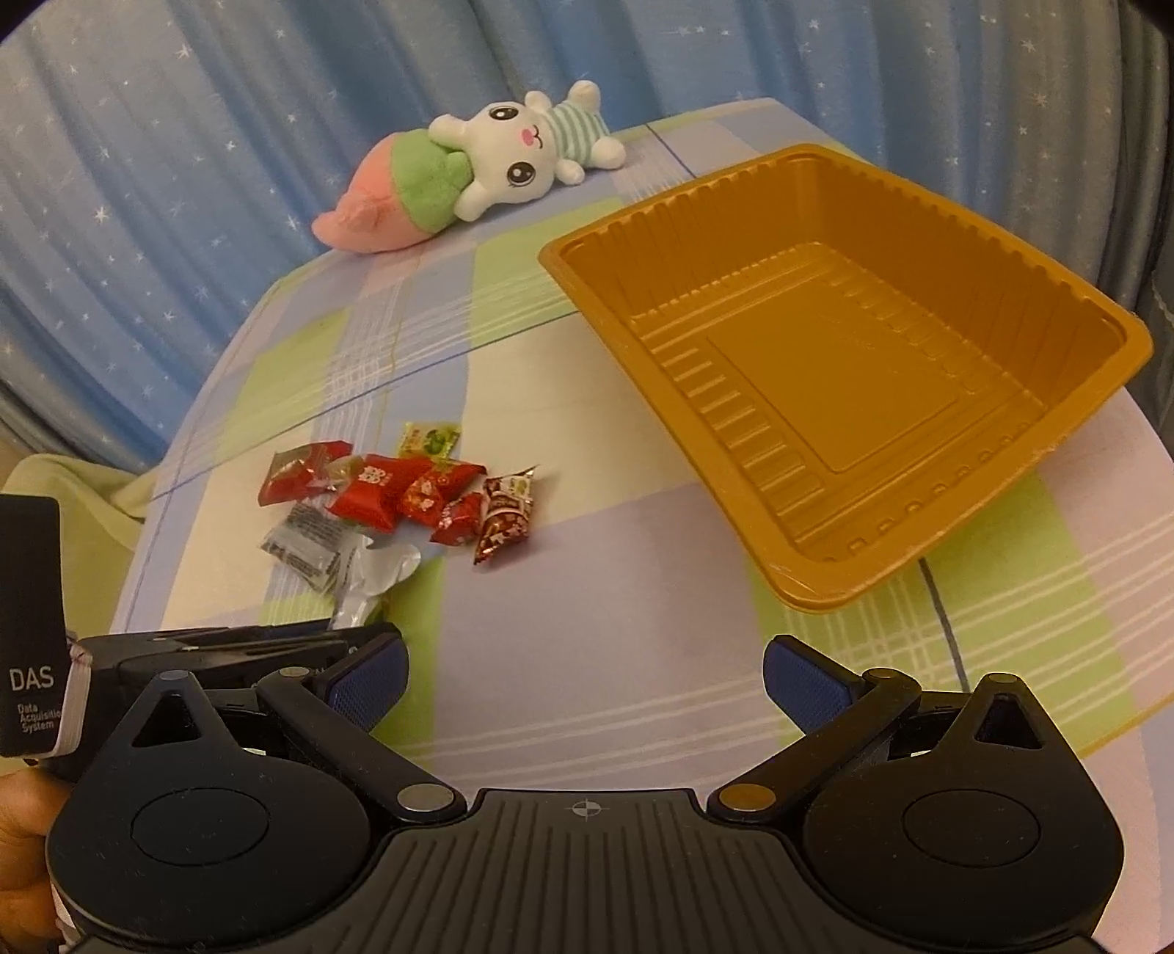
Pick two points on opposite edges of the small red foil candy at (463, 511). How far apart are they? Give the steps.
True size ≈ 3.0 cm
Edges: (450, 545), (472, 492)
Size in the image = √((472 − 450)² + (545 − 492)²) = 57 px
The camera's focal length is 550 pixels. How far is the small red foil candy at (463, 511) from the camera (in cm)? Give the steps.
Depth = focal length × true size ÷ size in the image = 550 × 3.0 ÷ 57 = 28.9 cm
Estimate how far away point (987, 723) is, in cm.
6.7
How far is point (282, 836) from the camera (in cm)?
4.5
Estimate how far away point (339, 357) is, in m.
0.46
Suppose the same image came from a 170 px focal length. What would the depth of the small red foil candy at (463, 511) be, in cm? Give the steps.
Depth = focal length × true size ÷ size in the image = 170 × 3.0 ÷ 57 = 8.9 cm
